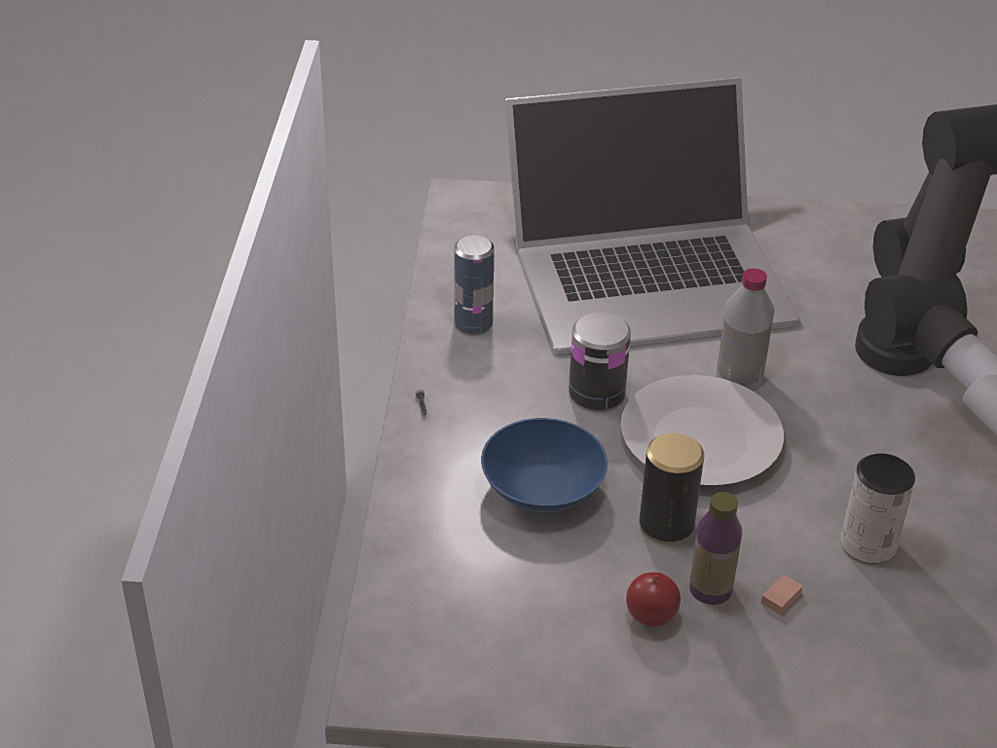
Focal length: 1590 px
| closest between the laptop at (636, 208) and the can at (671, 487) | can |
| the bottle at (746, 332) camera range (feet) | 7 |
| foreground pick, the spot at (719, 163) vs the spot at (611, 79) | spot at (719, 163) |
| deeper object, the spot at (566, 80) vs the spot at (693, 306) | spot at (566, 80) |
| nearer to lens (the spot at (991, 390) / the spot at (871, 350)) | spot at (991, 390) |
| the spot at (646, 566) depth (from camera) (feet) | 6 |
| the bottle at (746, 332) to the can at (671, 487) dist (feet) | 1 |
